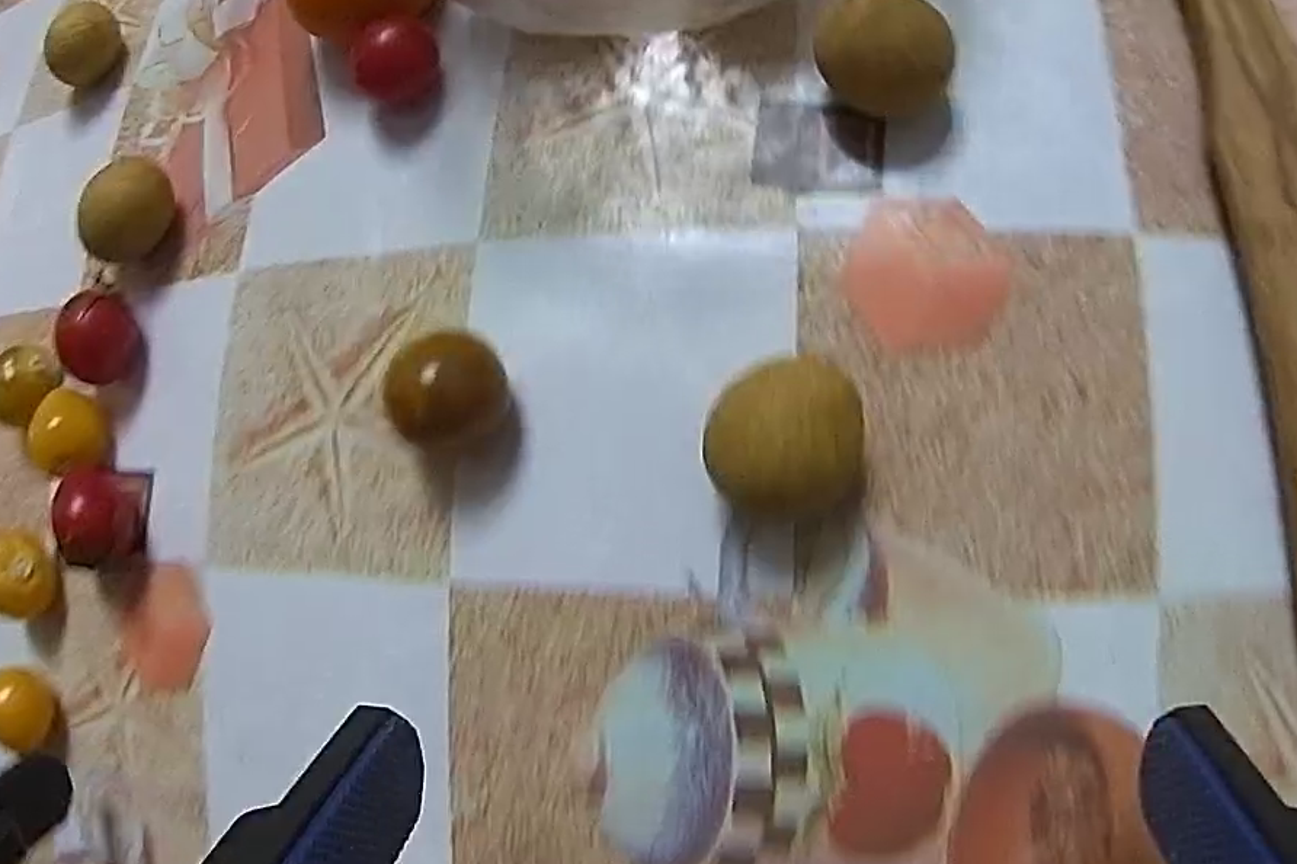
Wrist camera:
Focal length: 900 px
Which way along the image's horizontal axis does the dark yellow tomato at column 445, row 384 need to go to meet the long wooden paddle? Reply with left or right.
right

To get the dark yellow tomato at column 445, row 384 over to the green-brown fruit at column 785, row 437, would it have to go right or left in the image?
right

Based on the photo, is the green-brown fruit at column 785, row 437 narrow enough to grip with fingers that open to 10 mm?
no

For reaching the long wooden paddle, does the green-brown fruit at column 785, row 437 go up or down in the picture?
up

